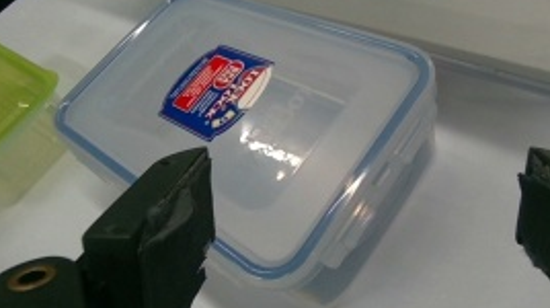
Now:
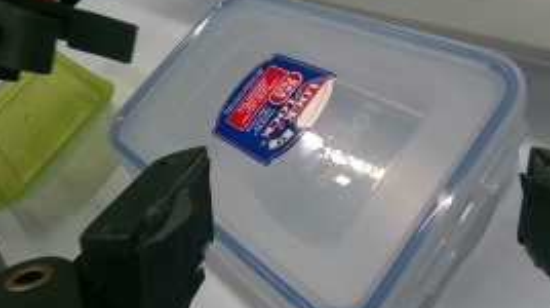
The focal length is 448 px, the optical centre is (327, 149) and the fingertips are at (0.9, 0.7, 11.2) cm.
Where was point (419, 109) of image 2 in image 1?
[342, 97]
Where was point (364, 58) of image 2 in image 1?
[299, 50]
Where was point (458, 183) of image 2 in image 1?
[376, 154]
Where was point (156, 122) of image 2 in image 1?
[103, 108]
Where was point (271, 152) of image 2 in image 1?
[214, 130]
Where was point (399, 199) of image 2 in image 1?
[325, 168]
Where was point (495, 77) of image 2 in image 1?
[410, 64]
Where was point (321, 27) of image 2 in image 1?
[262, 22]
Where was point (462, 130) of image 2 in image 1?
[381, 109]
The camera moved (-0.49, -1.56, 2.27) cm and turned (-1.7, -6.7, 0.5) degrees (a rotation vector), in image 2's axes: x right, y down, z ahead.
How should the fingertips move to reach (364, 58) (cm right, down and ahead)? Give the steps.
In image 1: (299, 50)
Lens distortion: small
Corrected for the turn = (299, 50) rotated by (1.7, 6.7, -0.5) degrees = (351, 36)
Disparity in y = 36 - 58 = -22 px
Pixels from centre = 36 - 149 = -113 px
Depth = (focal length * move down - pixels from centre * move ahead) / disparity = (448 * (-1.56) - (-113) * 2.27) / (-22) = (-698.88 - (-256.51)) / (-22) = -442.37 / (-22) = 20.1 cm
Right of the camera = (x - centre x) * depth / focal length = (364 - 327) * 20.1 / 448 = 1.7 cm
Down from the camera = (y - centre y) * depth / focal length = (58 - 149) * 20.1 / 448 = -4.1 cm
From the fingertips = (right, down, depth) - fingertips = (1.7, -4.1, 20.1) - (0.9, 0.7, 11.2) = (0.8, -4.8, 8.9) cm
Between the fingers? no
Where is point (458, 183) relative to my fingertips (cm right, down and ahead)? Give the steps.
In image 1: (376, 154)
Lens distortion: small
Corrected for the turn = (376, 154) rotated by (1.7, 6.7, -0.5) degrees = (430, 140)
Disparity in y = 140 - 183 = -43 px
Pixels from centre = 140 - 149 = -9 px
Depth = (focal length * move down - pixels from centre * move ahead) / disparity = (448 * (-1.56) - (-9) * 2.27) / (-43) = (-698.88 - (-20.43)) / (-43) = -678.45 / (-43) = 15.8 cm
Right of the camera = (x - centre x) * depth / focal length = (458 - 327) * 15.8 / 448 = 4.6 cm
Down from the camera = (y - centre y) * depth / focal length = (183 - 149) * 15.8 / 448 = 1.2 cm
From the fingertips = (right, down, depth) - fingertips = (4.6, 1.2, 15.8) - (0.9, 0.7, 11.2) = (3.7, 0.5, 4.6) cm
Between the fingers? no
